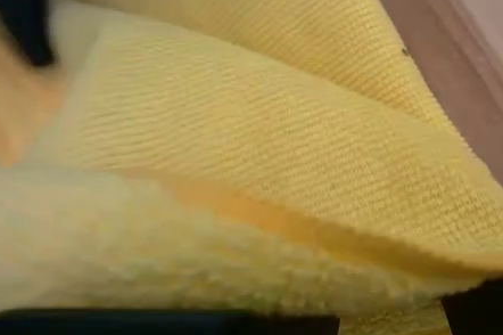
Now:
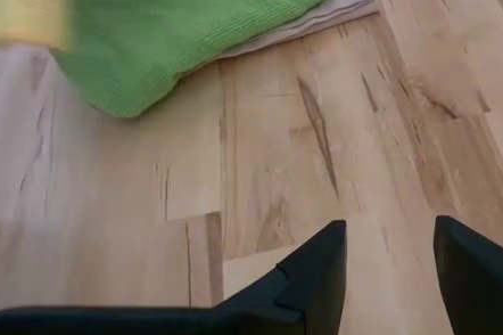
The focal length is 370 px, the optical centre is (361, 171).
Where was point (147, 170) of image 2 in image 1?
out of view
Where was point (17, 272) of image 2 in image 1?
out of view
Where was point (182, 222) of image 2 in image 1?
out of view
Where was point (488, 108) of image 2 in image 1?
out of view
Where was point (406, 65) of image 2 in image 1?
out of view
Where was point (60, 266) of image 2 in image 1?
out of view
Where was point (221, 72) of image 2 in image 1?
out of view
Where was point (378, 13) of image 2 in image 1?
out of view
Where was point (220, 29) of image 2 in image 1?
out of view
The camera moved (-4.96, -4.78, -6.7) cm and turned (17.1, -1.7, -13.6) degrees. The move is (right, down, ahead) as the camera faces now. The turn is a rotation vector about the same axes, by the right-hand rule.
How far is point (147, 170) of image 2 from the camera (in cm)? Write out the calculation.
Same point in image 1: out of view, so can't triangulate
Estimated depth ≈ 23.7 cm
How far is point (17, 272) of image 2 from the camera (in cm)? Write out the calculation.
Same point in image 1: out of view, so can't triangulate
Estimated depth ≈ 20.9 cm
